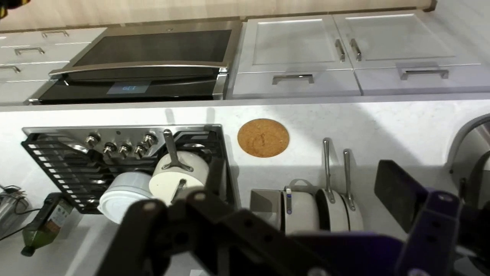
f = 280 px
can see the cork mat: true
